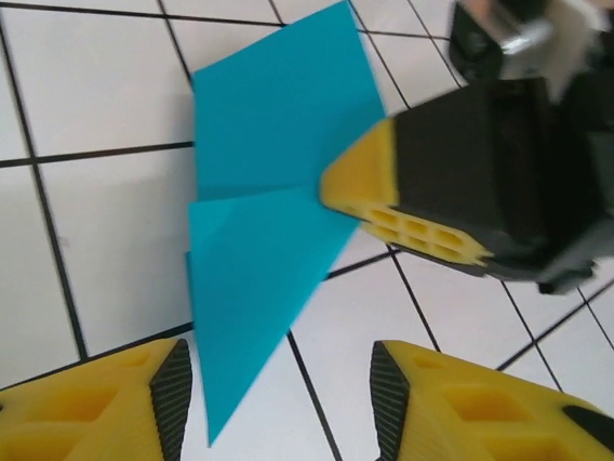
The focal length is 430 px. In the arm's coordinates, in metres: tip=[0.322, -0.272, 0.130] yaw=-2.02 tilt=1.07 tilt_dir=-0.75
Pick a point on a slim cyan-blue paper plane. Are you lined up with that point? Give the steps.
Slim cyan-blue paper plane: pixel (282, 106)
Spot straight below the gripper: (147, 405)
Error right in the image ~ 0.029 m
Error up in the image ~ 0.131 m
Image right, in the arm's axes = (cos(yaw), sin(yaw)) = (cos(-2.02), sin(-2.02)) = (-0.434, -0.901)
Image up, in the arm's axes = (-sin(yaw), cos(yaw)) = (0.901, -0.434)
Move = error right * image right + error up * image up = 0.029 * (-0.434, -0.901) + 0.131 * (0.901, -0.434) = (0.105, -0.083) m
Goal = tip + move = (0.322, -0.272) + (0.105, -0.083) = (0.427, -0.355) m
Length of the move = sqrt(0.105**2 + (-0.083)**2) = 0.134 m
Lined up (within 0.02 m)? 0.134 >= 0.02, so no
